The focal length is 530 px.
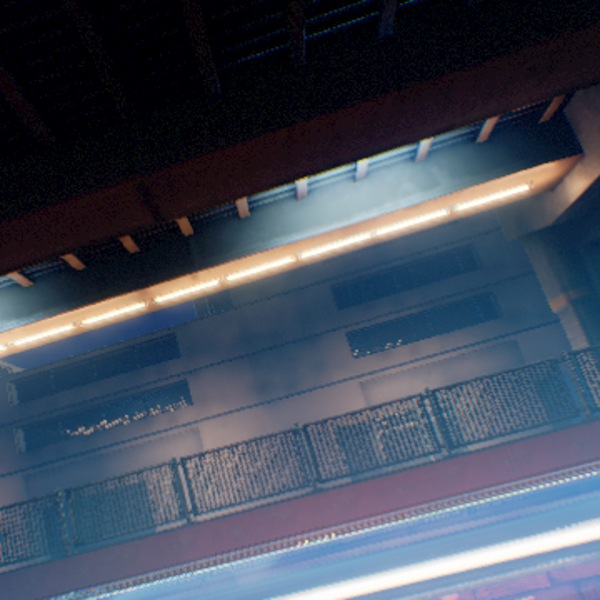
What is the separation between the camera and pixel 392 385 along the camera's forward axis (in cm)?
3093

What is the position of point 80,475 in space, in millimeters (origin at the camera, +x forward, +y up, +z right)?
(29357, -10535, -13100)

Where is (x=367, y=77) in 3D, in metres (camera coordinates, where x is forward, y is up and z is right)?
(11.15, 4.22, 1.19)

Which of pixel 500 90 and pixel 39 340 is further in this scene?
pixel 39 340

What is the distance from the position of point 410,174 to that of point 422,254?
55.4 feet

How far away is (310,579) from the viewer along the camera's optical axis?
2.87m

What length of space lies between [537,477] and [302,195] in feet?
32.3

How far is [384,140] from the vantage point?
1251cm

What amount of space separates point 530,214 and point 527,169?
3860 mm

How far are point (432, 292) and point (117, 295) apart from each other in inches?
830

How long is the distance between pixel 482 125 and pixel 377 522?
11434 millimetres

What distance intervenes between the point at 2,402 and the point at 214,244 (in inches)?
904

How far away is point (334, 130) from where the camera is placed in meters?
11.5

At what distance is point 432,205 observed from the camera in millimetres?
16770

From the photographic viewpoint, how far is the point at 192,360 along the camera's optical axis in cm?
3117

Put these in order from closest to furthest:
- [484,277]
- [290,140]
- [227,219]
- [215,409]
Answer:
[290,140] → [227,219] → [215,409] → [484,277]

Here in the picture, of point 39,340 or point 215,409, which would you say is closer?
point 39,340

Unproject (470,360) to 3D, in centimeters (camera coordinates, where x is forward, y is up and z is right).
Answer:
(3133, -358, 921)

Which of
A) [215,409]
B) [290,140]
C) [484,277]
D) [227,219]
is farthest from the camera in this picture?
[484,277]

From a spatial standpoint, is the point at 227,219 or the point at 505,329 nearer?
the point at 227,219

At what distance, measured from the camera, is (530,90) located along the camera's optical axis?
12.7 meters

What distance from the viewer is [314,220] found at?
16.2 meters

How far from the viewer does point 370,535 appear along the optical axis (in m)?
5.56
